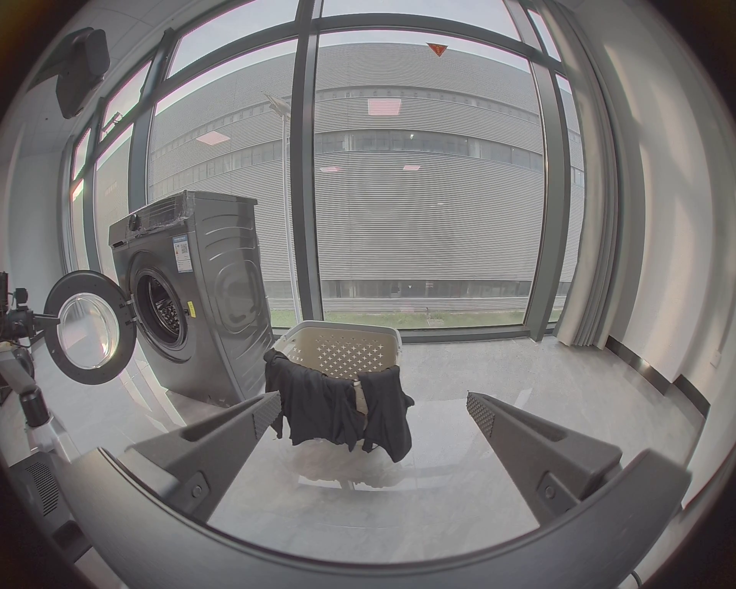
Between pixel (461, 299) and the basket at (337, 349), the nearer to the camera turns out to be the basket at (337, 349).
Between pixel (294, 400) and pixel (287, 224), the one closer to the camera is pixel (294, 400).
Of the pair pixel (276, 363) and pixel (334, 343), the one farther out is pixel (334, 343).
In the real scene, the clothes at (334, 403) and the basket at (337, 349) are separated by 0.281 m, point to point.
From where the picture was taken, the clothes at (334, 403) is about 0.462 m away.
